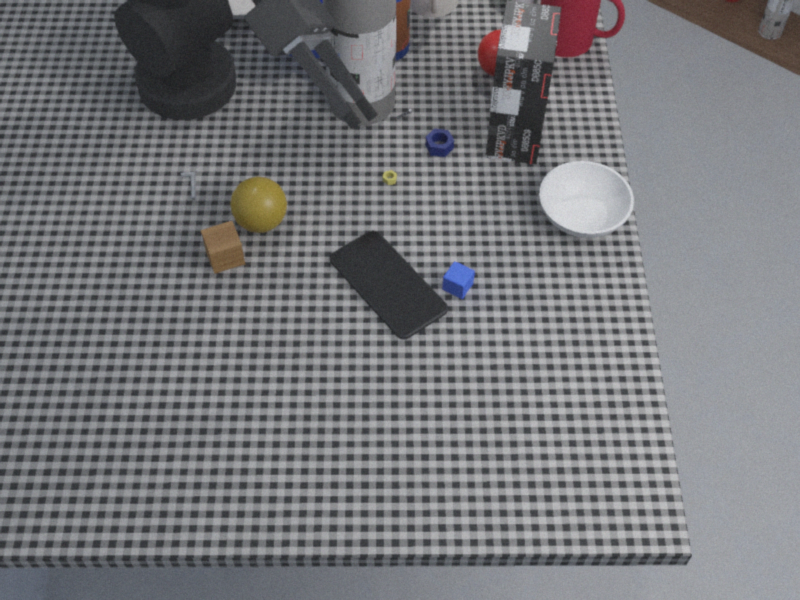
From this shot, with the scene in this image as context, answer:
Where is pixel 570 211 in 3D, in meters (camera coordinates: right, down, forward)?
(0.209, -0.108, 1.327)

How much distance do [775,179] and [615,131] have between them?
3.242 ft

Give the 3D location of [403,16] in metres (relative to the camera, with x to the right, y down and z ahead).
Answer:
(0.005, -0.372, 1.422)

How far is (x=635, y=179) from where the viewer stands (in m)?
2.25

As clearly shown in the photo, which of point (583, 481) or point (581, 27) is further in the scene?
point (581, 27)

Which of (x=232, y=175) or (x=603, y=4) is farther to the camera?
(x=603, y=4)

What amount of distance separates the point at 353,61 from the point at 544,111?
23.9 centimetres

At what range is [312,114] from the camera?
4.659 feet

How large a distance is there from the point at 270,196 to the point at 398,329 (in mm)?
218

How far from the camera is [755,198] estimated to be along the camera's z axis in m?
2.23

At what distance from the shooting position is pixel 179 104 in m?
1.38

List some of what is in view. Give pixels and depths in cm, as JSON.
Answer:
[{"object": "nut", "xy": [439, 137], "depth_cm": 138.9}, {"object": "mug", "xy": [581, 25], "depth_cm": 144.0}]

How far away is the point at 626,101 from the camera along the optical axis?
238.2 cm

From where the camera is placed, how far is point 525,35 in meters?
1.25

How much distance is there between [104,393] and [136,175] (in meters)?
0.31

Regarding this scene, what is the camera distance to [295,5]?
1145mm

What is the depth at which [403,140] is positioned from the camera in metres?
1.40

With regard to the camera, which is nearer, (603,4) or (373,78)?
(373,78)
